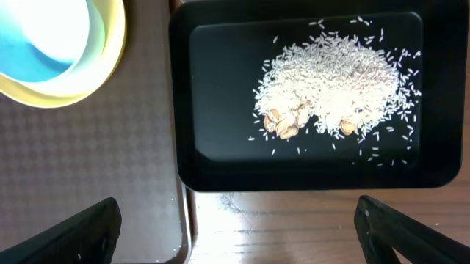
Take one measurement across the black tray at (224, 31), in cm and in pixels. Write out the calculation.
True size ≈ 28.5 cm
Edges: (173, 96), (463, 94)
Apparent size = √((463 − 173)² + (96 − 94)²) = 290 px
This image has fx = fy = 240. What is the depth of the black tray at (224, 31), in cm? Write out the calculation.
Depth = focal length × true size ÷ apparent size = 240 × 28.5 ÷ 290 = 23.6 cm
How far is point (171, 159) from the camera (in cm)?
28.0
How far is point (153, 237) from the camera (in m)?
0.292
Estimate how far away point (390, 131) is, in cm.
25.9
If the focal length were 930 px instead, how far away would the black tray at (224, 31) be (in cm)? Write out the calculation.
Depth = focal length × true size ÷ apparent size = 930 × 28.5 ÷ 290 = 91.4 cm
